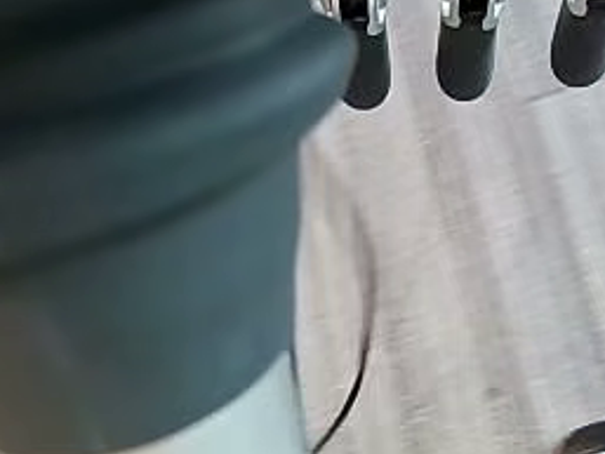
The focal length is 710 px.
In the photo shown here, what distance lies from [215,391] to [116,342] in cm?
1.1

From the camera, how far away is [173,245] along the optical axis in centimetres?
5.9

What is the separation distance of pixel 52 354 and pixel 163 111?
21 millimetres

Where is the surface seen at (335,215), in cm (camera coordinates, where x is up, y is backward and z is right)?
(1.0, -61.6, 3.0)

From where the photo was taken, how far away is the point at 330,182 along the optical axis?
24.46 inches

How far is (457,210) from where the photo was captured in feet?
1.875

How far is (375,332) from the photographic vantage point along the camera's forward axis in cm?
58.9

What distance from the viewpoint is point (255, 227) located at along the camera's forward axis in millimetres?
64

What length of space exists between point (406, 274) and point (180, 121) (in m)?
0.539

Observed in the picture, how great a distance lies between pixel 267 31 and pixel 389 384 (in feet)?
1.785

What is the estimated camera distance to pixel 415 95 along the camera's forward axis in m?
0.600

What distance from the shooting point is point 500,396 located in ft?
1.772

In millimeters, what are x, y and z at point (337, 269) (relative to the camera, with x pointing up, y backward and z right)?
(-35, -609, 32)

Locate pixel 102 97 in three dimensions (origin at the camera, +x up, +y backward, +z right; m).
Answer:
(0.009, -0.052, -0.014)

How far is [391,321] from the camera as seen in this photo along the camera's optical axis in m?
0.584

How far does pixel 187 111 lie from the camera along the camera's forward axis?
5.5 centimetres
